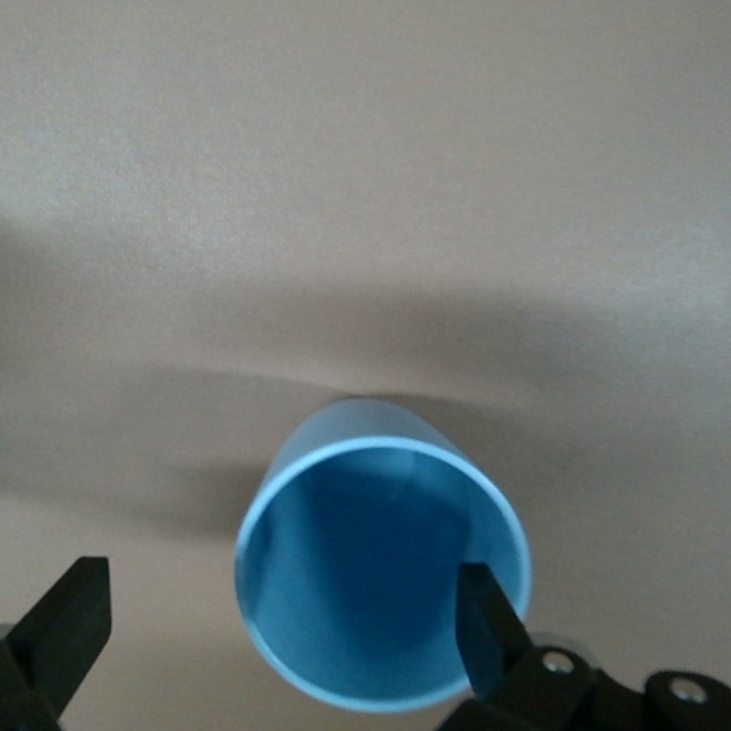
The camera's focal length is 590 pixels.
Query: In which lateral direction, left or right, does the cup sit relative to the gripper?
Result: Right.
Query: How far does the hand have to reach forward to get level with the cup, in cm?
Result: ~9.1 cm.
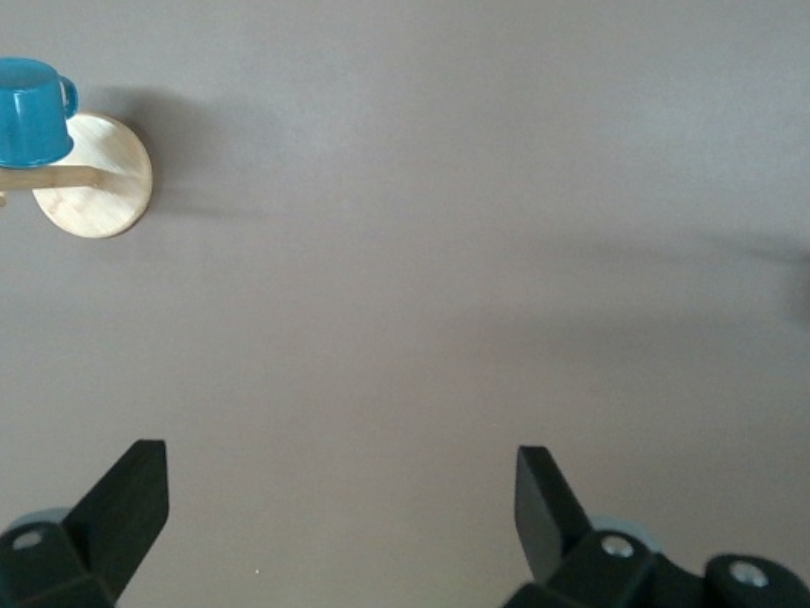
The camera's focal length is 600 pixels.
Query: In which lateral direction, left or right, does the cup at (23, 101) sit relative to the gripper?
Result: Left.
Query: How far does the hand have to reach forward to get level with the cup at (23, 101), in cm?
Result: ~31.5 cm.
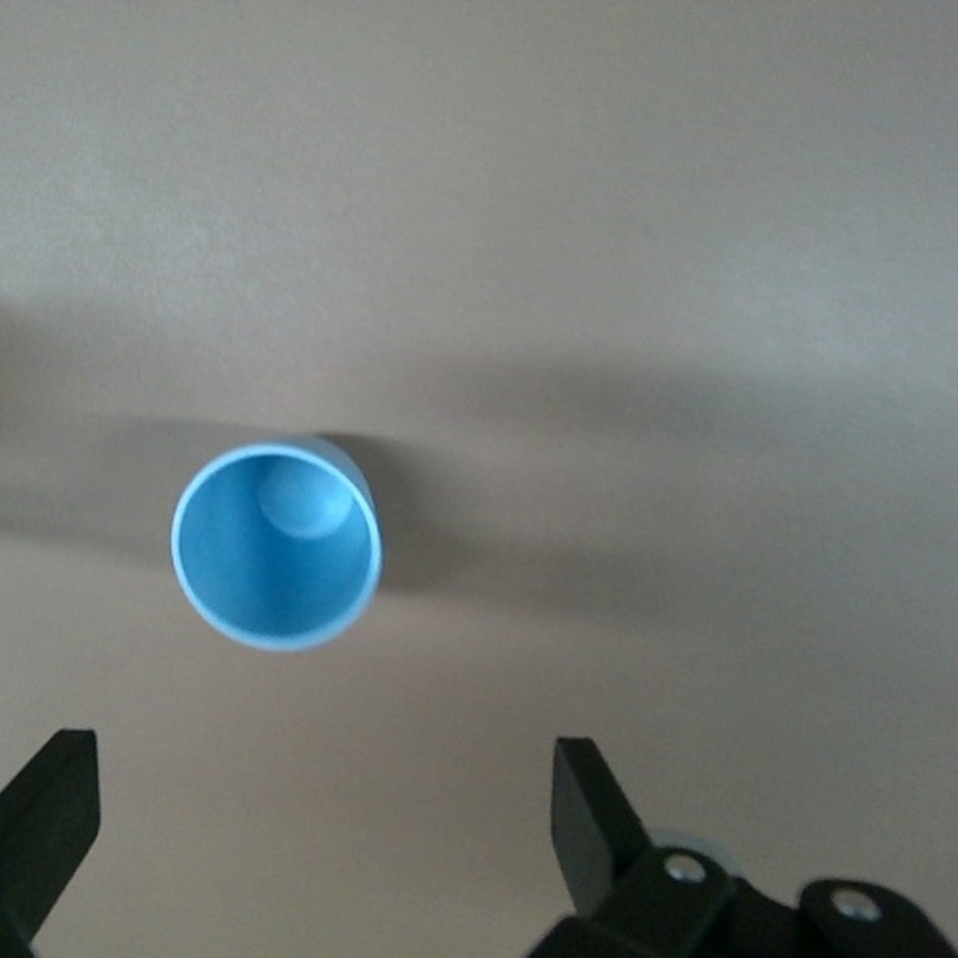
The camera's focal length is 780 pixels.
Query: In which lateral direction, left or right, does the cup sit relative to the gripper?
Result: Left.
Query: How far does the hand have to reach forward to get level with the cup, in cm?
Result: ~21.8 cm.
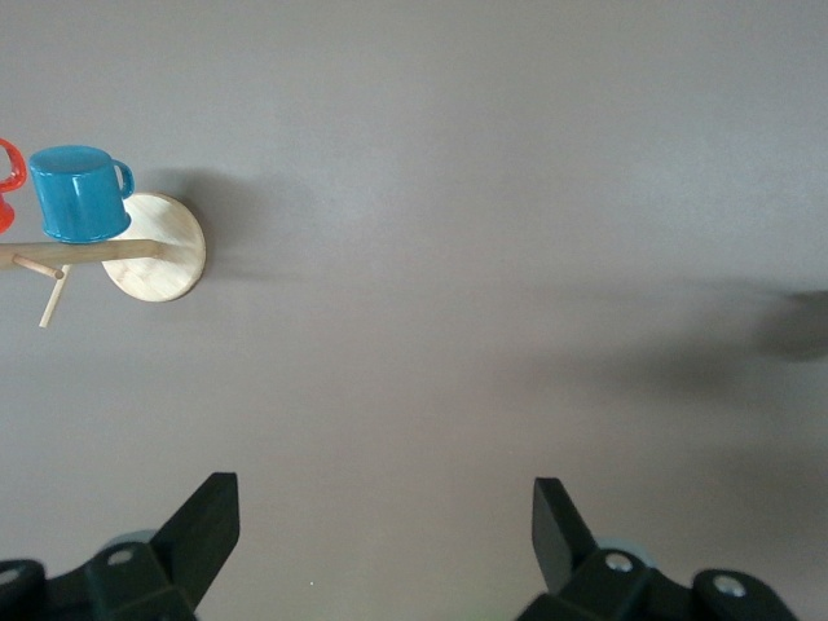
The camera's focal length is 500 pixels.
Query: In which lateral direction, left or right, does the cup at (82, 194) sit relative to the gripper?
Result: Left.
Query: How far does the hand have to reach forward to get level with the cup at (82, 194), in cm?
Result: ~29.6 cm.
